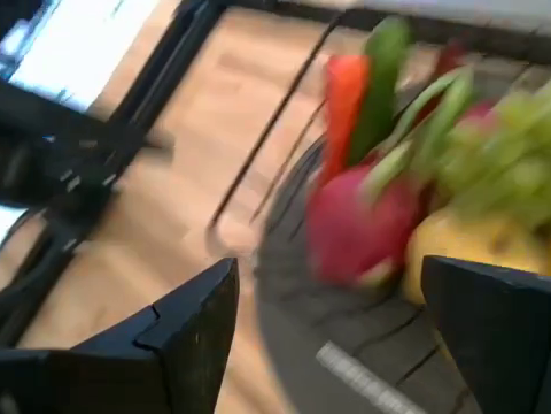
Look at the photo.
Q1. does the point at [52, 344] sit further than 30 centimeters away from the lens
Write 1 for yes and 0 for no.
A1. 1

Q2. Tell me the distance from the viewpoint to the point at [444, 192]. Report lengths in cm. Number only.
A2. 23.3

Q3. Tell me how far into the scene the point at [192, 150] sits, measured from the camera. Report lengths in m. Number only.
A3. 0.511

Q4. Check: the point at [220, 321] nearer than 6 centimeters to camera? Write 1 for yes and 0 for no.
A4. 0

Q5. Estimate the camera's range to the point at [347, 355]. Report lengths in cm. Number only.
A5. 32.8

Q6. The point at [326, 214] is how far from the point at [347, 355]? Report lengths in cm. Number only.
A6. 14.2

